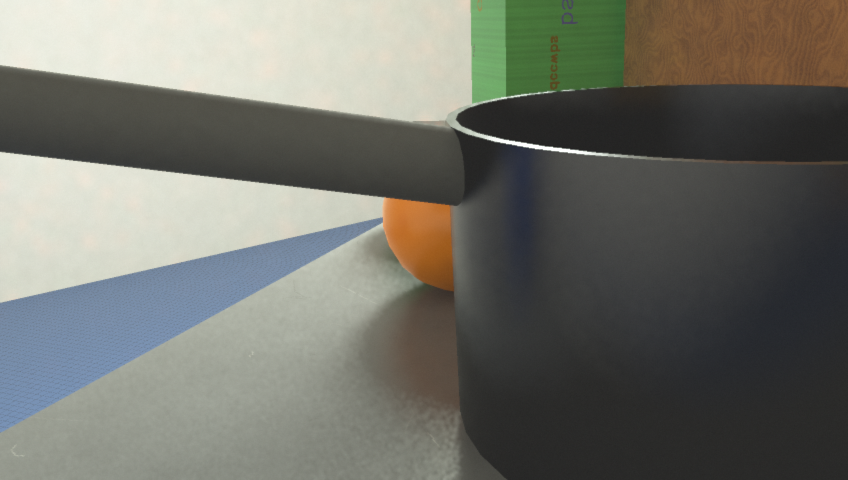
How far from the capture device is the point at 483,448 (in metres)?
0.247

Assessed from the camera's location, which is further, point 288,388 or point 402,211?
point 402,211

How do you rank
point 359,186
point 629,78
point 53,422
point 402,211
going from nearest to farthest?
1. point 359,186
2. point 53,422
3. point 402,211
4. point 629,78

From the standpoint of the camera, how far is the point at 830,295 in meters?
0.177

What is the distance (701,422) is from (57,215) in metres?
3.230

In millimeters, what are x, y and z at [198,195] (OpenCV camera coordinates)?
(-916, -181, 3442)

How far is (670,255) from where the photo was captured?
184 mm

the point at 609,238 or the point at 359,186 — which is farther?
the point at 359,186

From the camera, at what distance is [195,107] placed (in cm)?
21.7

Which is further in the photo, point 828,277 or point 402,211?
point 402,211

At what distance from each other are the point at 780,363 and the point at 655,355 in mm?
26

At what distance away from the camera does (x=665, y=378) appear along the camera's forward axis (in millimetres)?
193

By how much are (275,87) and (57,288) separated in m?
1.183

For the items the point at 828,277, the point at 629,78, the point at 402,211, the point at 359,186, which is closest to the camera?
the point at 828,277

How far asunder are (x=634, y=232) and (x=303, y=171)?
88 mm

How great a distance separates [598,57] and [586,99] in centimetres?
22.5

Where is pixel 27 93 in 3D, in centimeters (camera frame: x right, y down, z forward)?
(-9.7, -3.6, 20.8)

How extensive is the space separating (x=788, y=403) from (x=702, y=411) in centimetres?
1.8

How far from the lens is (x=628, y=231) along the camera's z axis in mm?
188

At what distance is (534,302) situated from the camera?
21.0 centimetres

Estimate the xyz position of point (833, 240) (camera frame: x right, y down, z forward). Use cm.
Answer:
(8.4, 0.0, 17.4)

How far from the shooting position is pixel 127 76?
316.7 centimetres

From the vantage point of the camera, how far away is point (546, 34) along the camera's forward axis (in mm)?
521
